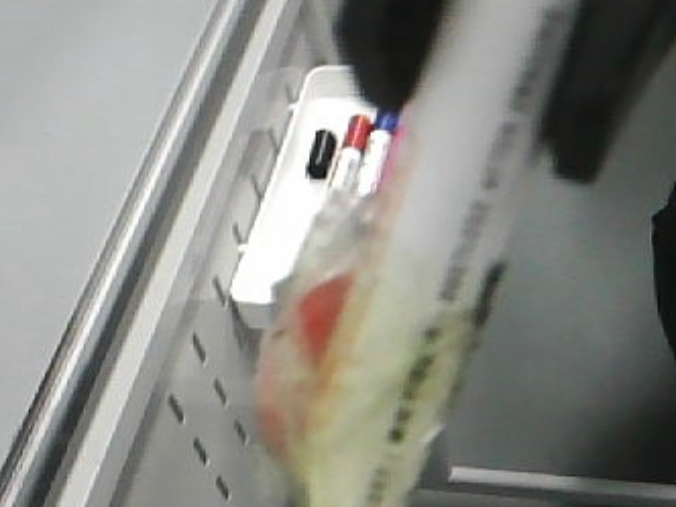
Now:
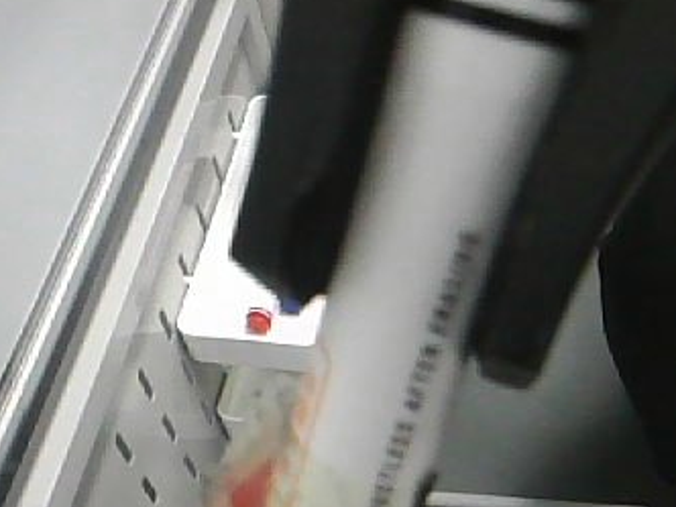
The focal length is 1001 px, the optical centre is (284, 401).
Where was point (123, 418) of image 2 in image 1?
[176, 381]
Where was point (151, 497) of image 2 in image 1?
[202, 458]
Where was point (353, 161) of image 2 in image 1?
moved
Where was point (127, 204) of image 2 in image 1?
[181, 174]
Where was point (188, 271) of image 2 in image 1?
[242, 239]
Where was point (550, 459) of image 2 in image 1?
[601, 439]
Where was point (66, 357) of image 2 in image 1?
[122, 319]
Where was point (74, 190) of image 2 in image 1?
[131, 159]
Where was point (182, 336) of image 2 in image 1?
[234, 304]
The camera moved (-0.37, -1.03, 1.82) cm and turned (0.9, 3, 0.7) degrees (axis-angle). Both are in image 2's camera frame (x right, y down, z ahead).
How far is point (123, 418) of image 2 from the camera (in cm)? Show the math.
Same point in image 1: (176, 381)
Lens distortion: small
Without the rotation = (176, 381) rotated by (-0.9, -3, -0.7) degrees = (123, 398)
Parallax in y = 398 − 418 = -20 px
Pixels from centre = 398 − 401 = -3 px
Depth = (focal length × move down − pixels from centre × move ahead) / parallax = (1001 × (-1.03) − (-3) × 1.82) / (-20) = (-1031.03 − (-5.46)) / (-20) = -1025.57 / (-20) = 51.3 cm
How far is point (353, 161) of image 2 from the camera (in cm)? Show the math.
Same point in image 1: it moved, so can't triangulate
Depth ≈ 8.1 cm
